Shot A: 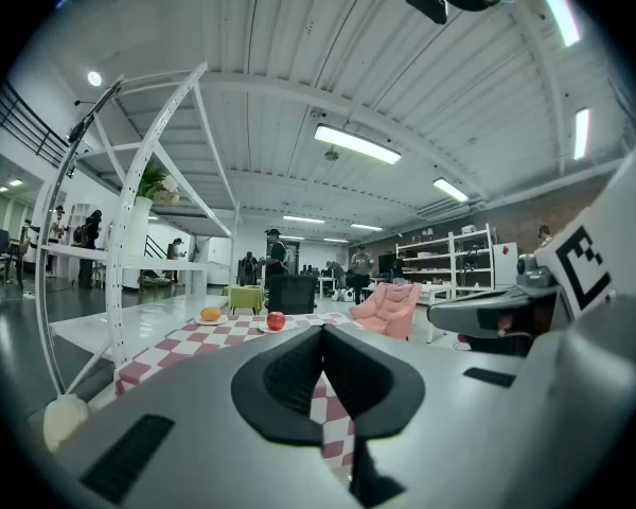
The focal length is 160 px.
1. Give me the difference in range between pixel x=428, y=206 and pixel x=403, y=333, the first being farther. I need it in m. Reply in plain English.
The depth of pixel x=428, y=206 minus the depth of pixel x=403, y=333 comes out to 2.39 metres.
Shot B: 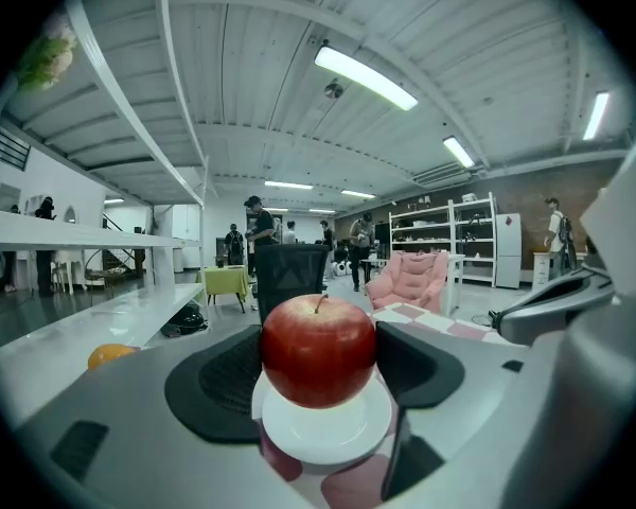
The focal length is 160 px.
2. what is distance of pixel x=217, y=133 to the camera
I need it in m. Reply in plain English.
The distance between the lens and pixel x=217, y=133 is 1.79 metres.
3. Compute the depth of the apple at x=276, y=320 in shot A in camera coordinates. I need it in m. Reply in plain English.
The distance between the lens and the apple at x=276, y=320 in shot A is 0.62 metres.
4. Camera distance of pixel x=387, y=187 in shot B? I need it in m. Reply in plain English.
The z-distance from the camera to pixel x=387, y=187 in shot B is 4.56 metres.
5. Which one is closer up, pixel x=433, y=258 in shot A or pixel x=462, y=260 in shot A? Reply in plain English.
Weighing pixel x=433, y=258 in shot A against pixel x=462, y=260 in shot A for camera distance, the nearer is pixel x=462, y=260 in shot A.
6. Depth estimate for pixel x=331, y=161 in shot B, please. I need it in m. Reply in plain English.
The distance between the lens and pixel x=331, y=161 in shot B is 3.15 metres.
